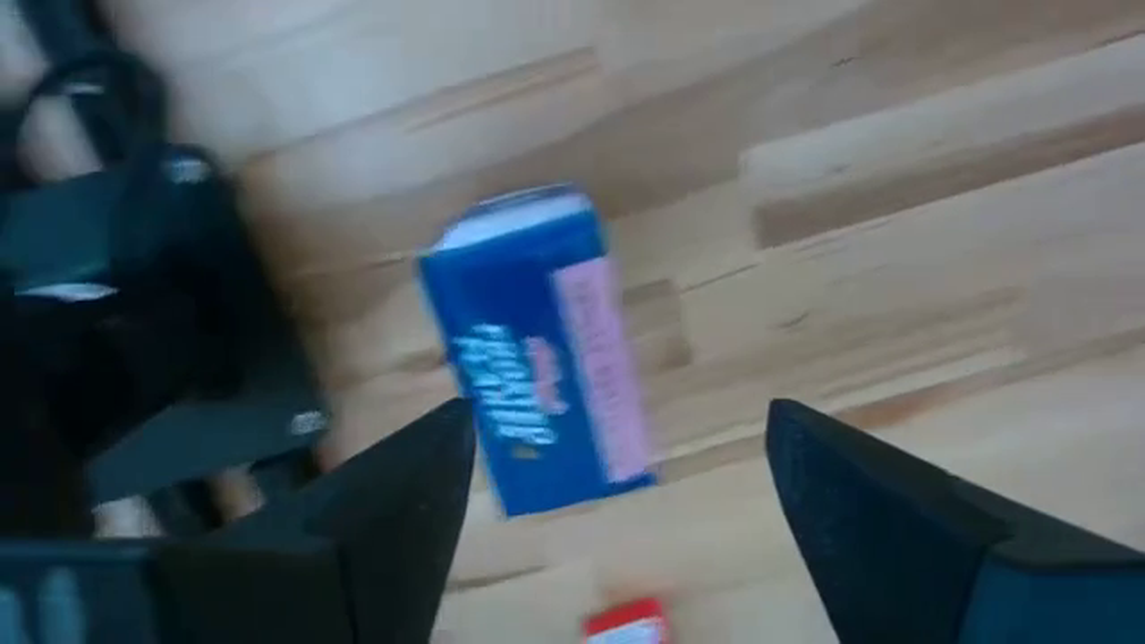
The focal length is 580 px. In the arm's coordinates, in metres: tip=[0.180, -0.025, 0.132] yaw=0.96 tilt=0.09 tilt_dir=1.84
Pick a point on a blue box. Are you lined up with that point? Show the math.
Blue box: pixel (535, 349)
Going straight down, the gripper lands at: (611, 372)
Offset right in the picture ≈ -0.018 m
Offset up in the picture ≈ 0.006 m
Picture right, in the arm's axes = (cos(yaw), sin(yaw)) = (cos(0.96), sin(0.96)) = (0.574, 0.819)
Picture up, in the arm's axes = (-sin(yaw), cos(yaw)) = (-0.819, 0.574)
Move = offset right × picture right + offset up × picture up = -0.018 × (0.574, 0.819) + 0.006 × (-0.819, 0.574) = (-0.015, -0.011) m
New position = tip + move = (0.180, -0.025) + (-0.015, -0.011) = (0.165, -0.036) m
Distance to move = √((-0.015)² + (-0.011)²) = 0.019 m
Lined up (within 0.02 m)? 0.019 < 0.02, so yes
